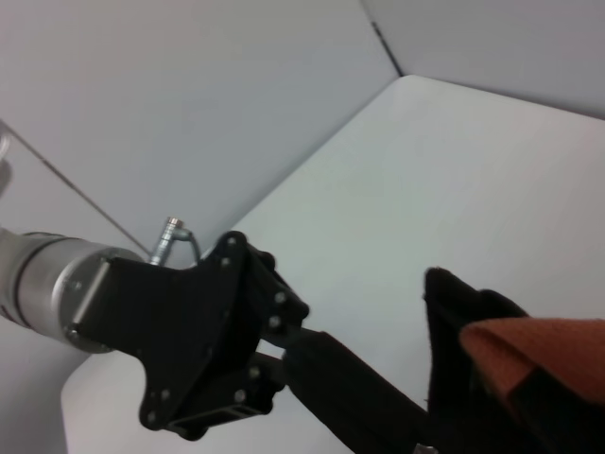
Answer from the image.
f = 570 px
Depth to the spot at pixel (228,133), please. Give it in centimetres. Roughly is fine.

about 70 centimetres

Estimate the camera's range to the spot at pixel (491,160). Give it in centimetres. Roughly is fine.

about 56 centimetres

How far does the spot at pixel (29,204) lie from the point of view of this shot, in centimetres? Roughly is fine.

about 63 centimetres

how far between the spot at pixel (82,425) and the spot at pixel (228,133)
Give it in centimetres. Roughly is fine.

about 37 centimetres

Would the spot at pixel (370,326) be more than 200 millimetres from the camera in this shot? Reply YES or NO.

YES

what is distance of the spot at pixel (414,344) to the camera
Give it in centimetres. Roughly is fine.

about 46 centimetres

